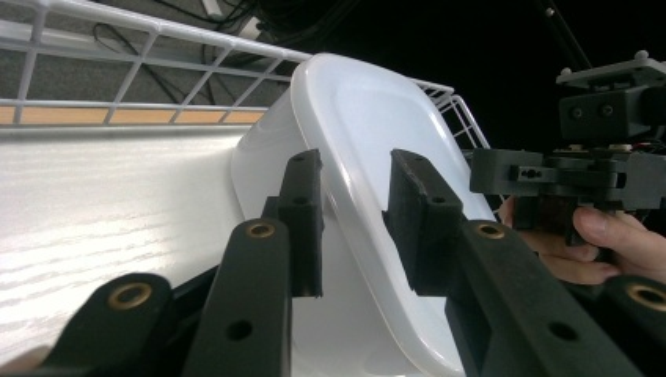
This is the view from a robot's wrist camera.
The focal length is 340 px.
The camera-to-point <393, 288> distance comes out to 102 millimeters.
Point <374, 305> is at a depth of 113 millimeters.
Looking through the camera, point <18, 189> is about 101 millimeters away.
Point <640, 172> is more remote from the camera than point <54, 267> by 68 millimeters.
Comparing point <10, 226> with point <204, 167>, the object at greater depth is point <204, 167>.
